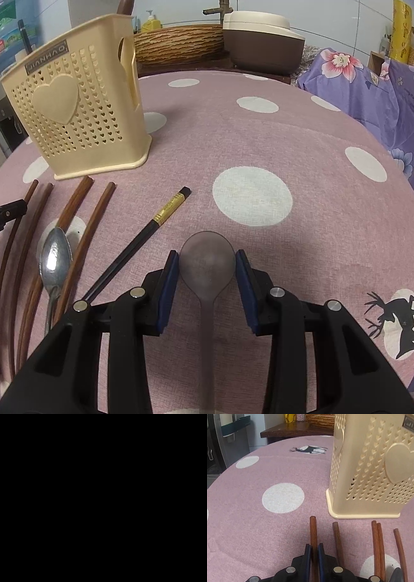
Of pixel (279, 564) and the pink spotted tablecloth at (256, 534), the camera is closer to pixel (279, 564).
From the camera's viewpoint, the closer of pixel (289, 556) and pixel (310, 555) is pixel (310, 555).
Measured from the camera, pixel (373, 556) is 12 centimeters away.
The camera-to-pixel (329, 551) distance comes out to 13 centimeters.
